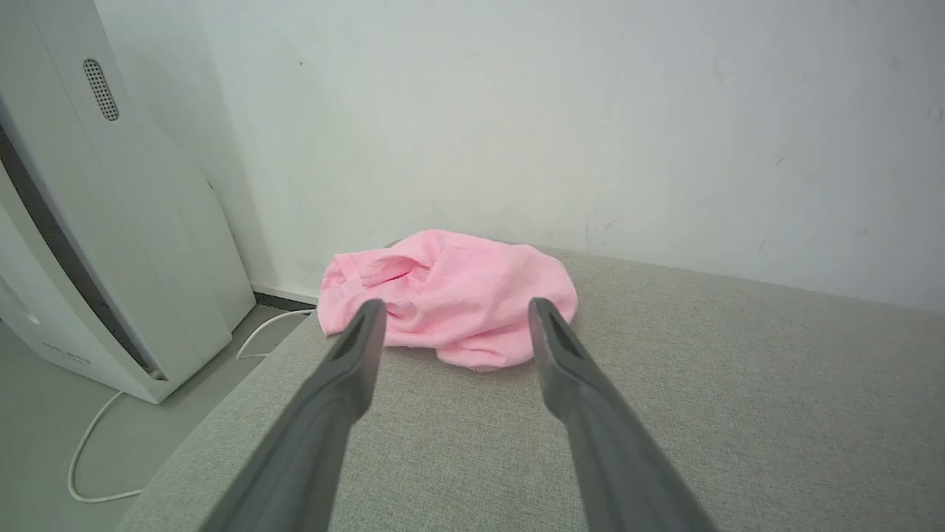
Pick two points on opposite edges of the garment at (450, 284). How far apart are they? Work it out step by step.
Actual size ~ 10.9 cm
Endpoints: (438, 357), (460, 234)
Size in the image = sqrt((460 - 438)**2 + (357 - 234)**2) = 125 px
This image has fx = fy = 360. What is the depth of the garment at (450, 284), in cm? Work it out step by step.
Depth = focal length * actual size / size in the image = 360 * 10.9 / 125 = 31.4 cm
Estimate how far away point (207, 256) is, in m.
0.785
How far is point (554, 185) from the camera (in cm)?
60.5
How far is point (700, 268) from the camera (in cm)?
59.7
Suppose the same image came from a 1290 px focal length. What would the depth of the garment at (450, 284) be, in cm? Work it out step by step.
Depth = focal length * actual size / size in the image = 1290 * 10.9 / 125 = 112.5 cm
